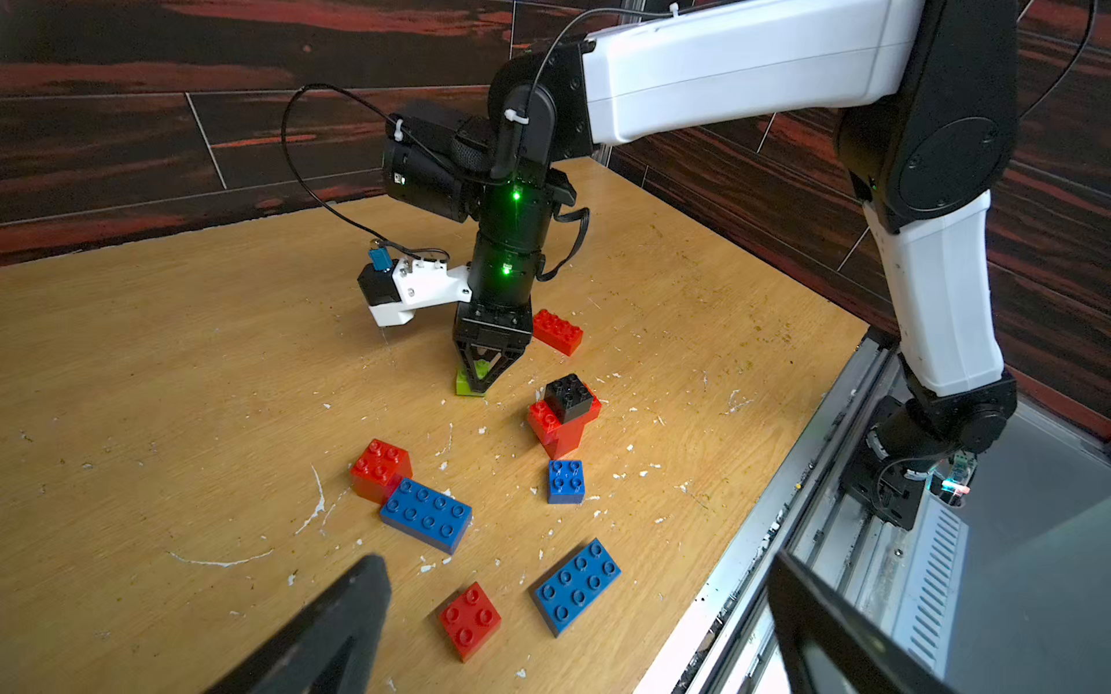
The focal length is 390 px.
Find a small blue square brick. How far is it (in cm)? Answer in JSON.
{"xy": [565, 481], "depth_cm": 34.9}
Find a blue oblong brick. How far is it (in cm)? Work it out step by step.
Pixel: (425, 513)
Opposite edges: (390, 496), (465, 533)
Size in the image = √((465 - 390)² + (533 - 496)²) = 84 px
Physical size ≈ 6.6 cm
Distance from the camera = focal length × physical size / size in the image = 390 × 6.6 / 84 = 30.6 cm
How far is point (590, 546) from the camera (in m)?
0.315
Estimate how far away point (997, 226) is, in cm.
55.0
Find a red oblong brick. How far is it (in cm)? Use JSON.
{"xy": [558, 329], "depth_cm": 48.0}
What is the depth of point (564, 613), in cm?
28.1
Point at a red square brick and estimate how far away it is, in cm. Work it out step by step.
Pixel: (380, 467)
Opposite edges: (361, 497), (400, 448)
Size in the image = √((400 - 361)² + (497 - 448)²) = 63 px
Physical size ≈ 4.8 cm
Distance from the camera = focal length × physical size / size in the image = 390 × 4.8 / 63 = 29.7 cm
